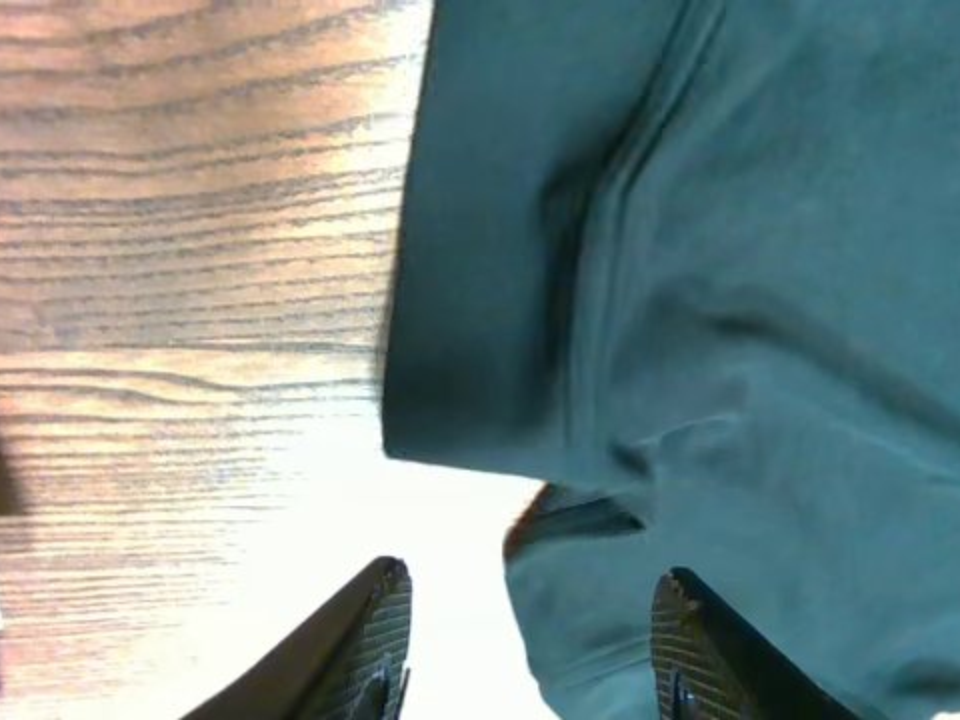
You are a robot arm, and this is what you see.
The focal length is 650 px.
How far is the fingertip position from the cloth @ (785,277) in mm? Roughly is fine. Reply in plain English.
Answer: Around 139 millimeters to the cloth @ (785,277).
